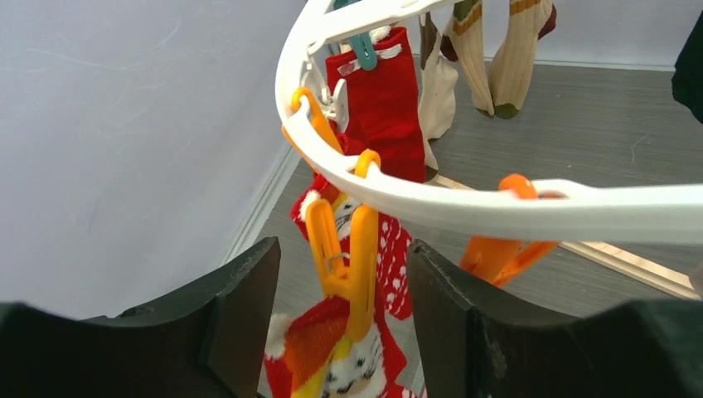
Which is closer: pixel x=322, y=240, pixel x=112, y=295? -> pixel x=322, y=240
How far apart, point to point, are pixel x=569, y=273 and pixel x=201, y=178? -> approximately 23.5 inches
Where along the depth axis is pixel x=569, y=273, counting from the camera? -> approximately 18.8 inches
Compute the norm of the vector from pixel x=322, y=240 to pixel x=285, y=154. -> approximately 25.0 inches
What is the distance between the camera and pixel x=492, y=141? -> approximately 24.1 inches
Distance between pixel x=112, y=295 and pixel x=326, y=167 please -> approximately 22.4 inches
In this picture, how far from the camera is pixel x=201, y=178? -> approximately 25.1 inches
